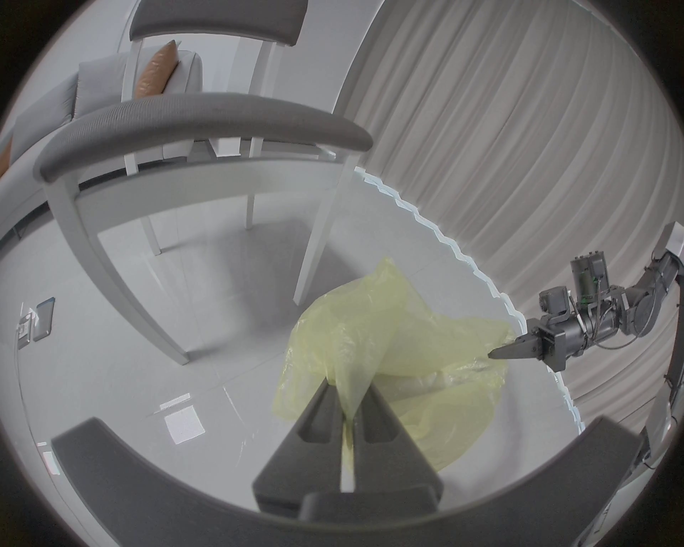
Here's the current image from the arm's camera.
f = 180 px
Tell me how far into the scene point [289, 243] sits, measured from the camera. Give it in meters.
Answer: Estimated at 0.67 m.
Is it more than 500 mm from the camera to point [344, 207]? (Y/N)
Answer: Y
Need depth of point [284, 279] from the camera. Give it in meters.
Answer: Roughly 0.56 m.
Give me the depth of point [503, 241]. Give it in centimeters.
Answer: Depth: 97 cm.
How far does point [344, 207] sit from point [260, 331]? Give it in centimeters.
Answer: They're about 82 cm apart.
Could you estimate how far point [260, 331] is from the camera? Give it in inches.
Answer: 17 in from the camera.
